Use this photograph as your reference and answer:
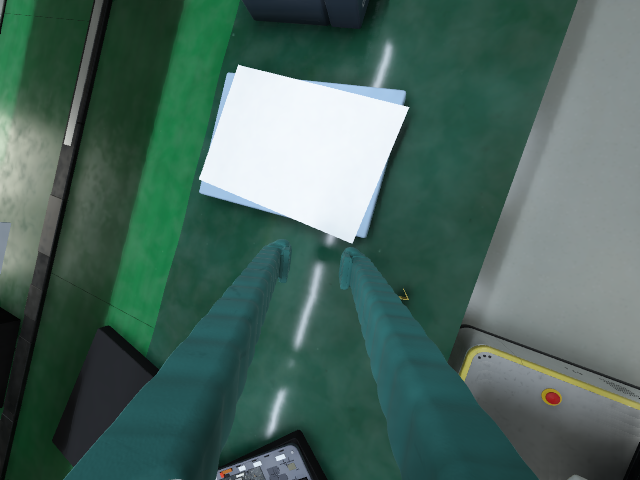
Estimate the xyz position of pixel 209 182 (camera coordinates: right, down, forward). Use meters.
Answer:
(-0.193, -0.101, 0.423)

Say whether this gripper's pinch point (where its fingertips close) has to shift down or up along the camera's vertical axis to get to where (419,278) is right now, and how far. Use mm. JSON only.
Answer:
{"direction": "down", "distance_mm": 27}

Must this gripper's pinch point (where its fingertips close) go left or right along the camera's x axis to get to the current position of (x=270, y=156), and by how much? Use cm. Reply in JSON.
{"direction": "left", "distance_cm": 7.5}

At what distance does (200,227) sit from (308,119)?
0.903 ft

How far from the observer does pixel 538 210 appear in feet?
3.090

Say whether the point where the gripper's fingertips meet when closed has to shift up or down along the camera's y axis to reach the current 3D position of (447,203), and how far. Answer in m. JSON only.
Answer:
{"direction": "up", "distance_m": 0.080}

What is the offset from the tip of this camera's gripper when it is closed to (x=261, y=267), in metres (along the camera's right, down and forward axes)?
(-0.041, -0.007, -0.107)

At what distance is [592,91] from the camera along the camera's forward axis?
90.1 centimetres

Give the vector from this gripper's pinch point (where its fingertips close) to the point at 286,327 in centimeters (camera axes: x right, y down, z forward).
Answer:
(-5.0, 11.8, 10.4)

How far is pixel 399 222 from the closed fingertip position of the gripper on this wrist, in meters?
0.146

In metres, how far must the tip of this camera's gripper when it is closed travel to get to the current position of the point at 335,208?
0.101

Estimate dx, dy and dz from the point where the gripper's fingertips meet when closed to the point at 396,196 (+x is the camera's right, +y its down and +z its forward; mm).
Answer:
(119, -93, 58)

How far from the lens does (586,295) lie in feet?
2.948

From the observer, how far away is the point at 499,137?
12.78 inches

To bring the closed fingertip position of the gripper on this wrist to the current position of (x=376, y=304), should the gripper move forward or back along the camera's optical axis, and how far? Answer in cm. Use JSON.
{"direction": "back", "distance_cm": 15.4}

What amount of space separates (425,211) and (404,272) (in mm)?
93

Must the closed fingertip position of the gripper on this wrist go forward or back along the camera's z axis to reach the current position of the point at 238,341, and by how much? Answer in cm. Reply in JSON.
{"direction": "back", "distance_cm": 20.7}

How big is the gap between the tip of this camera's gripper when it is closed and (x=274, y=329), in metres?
0.180

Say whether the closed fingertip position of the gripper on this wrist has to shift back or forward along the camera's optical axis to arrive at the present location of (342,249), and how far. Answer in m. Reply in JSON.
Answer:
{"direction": "forward", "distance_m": 0.079}

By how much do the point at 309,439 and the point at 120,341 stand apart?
41.8 centimetres
